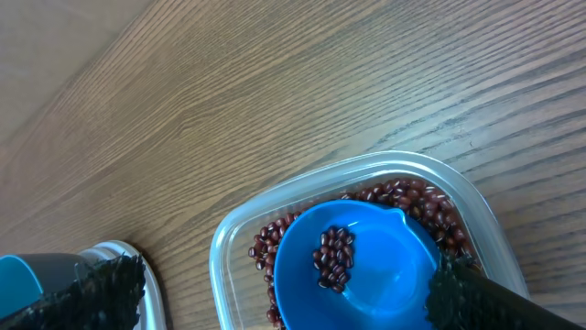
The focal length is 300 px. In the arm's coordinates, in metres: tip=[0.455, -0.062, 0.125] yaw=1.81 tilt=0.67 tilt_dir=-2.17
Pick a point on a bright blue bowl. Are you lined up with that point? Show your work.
Bright blue bowl: pixel (379, 302)
Where the gripper would land, going straight down: (366, 228)
Error right in the image ≈ 0.007 m
Error up in the image ≈ -0.043 m
Image right, in the arm's axes = (cos(yaw), sin(yaw)) = (cos(1.81), sin(1.81)) = (-0.237, 0.972)
Image up, in the arm's axes = (-sin(yaw), cos(yaw)) = (-0.972, -0.237)
Move = error right × image right + error up × image up = 0.007 × (-0.237, 0.972) + (-0.043) × (-0.972, -0.237) = (0.040, 0.017) m
New position = tip + move = (0.455, -0.062) + (0.040, 0.017) = (0.495, -0.045) m
Length of the move = √(0.040² + 0.017²) = 0.043 m
Lined up (within 0.02 m)? 0.043 ≥ 0.02, so no
